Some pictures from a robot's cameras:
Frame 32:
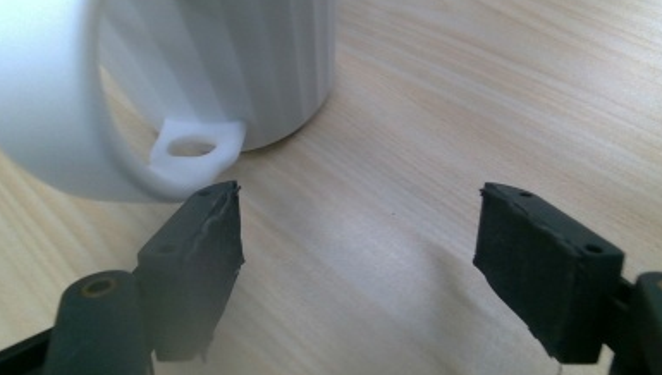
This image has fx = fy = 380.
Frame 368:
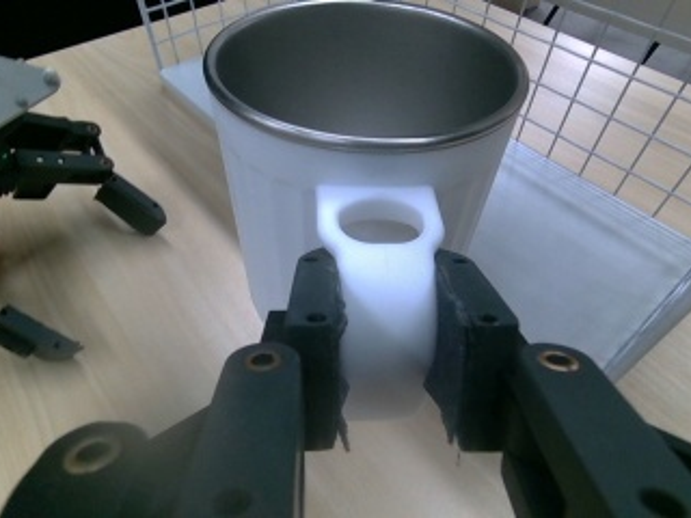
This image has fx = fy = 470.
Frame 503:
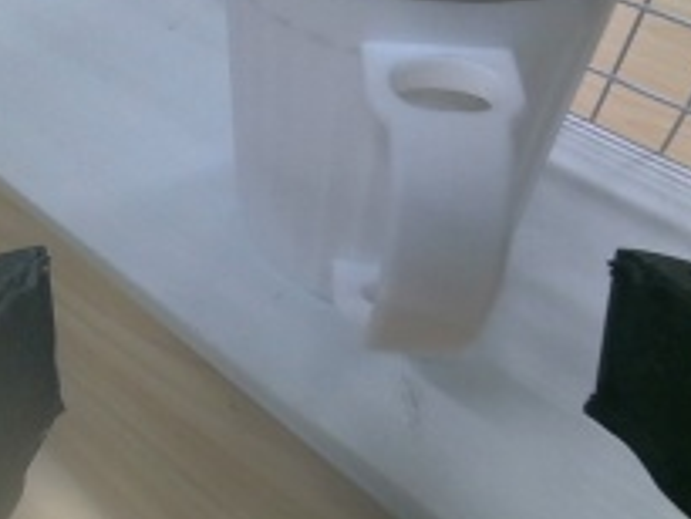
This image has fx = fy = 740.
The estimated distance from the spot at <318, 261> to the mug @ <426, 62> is 7.3 centimetres.
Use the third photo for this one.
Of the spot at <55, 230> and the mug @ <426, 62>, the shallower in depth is the mug @ <426, 62>.
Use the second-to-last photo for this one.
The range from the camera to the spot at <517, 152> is 33.4 centimetres.
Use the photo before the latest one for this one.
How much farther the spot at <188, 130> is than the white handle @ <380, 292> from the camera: 28.7 centimetres.
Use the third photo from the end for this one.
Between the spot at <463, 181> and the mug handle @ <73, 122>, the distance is 11.8 centimetres.
